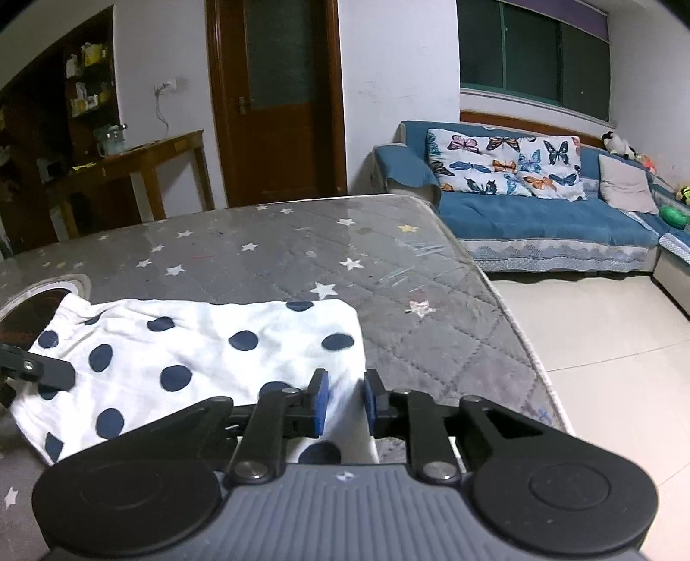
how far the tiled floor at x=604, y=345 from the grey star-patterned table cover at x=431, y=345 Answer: 1.39 metres
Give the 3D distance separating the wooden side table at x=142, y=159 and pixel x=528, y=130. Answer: 2.74 metres
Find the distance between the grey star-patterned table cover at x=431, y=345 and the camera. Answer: 0.23 metres
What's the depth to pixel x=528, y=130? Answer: 2.06 metres
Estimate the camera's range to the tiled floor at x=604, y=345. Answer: 1.07 metres
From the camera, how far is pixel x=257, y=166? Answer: 2.22 metres
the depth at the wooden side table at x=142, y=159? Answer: 1.23 metres
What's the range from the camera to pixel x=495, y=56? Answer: 2.00 metres
